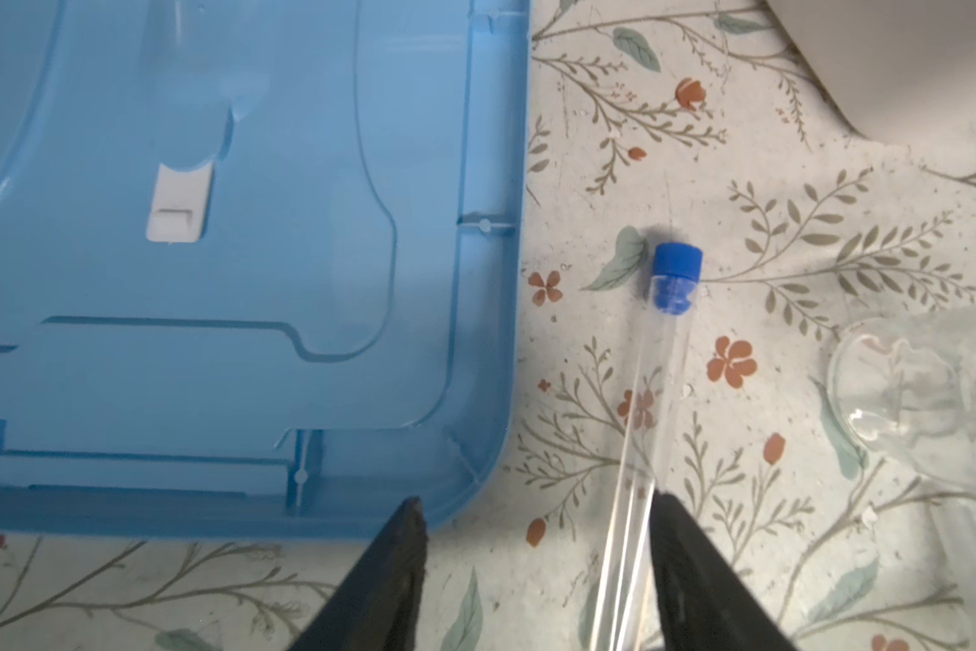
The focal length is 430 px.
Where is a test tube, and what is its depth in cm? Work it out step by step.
Position in the image: (649, 416)
Endpoints: (623, 448), (668, 455)
Span in the image = sqrt((668 - 623)^2 + (455 - 448)^2) = 46 px
Physical span: about 1.5 cm
Distance = focal length * physical span / span in the image = 430 * 1.5 / 46 = 14.0 cm
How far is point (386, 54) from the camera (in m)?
0.163
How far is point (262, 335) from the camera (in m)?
0.147
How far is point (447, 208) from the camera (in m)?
0.153
